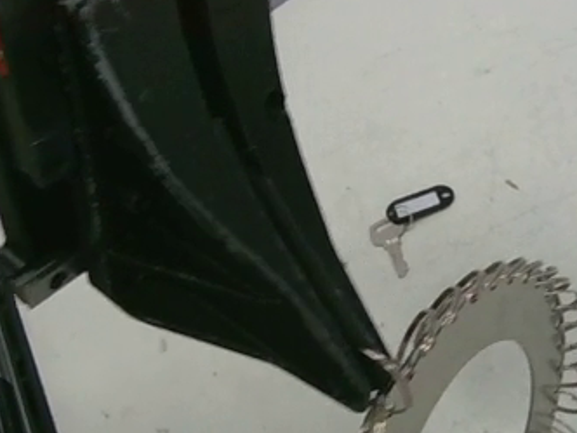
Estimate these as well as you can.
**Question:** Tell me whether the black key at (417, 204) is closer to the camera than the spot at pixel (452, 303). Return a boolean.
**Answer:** False

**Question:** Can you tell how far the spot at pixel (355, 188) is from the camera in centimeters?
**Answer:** About 49.7 cm.

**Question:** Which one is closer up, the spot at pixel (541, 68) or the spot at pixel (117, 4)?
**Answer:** The spot at pixel (117, 4).

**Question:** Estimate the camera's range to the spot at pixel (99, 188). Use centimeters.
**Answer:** About 16.6 cm.

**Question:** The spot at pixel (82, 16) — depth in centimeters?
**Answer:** About 13.0 cm.

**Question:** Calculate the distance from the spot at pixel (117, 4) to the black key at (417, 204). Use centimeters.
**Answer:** About 34.4 cm.

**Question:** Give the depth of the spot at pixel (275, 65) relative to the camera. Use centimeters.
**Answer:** About 16.2 cm.

